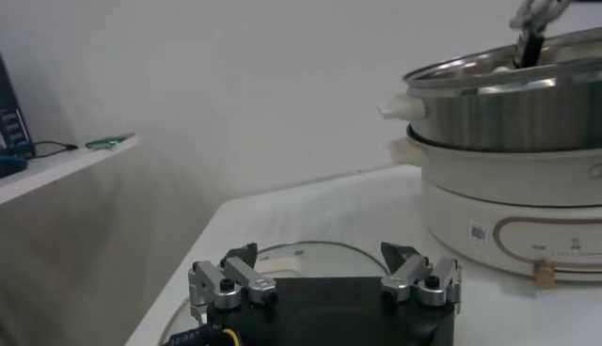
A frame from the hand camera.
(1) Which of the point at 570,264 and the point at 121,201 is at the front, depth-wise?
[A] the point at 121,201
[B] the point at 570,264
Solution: B
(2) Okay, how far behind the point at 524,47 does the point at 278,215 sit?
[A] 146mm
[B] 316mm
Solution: B
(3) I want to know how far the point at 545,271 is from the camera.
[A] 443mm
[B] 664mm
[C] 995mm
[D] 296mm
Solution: D
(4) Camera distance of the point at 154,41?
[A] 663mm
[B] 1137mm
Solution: A
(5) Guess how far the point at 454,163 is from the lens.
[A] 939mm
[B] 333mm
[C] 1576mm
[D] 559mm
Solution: B
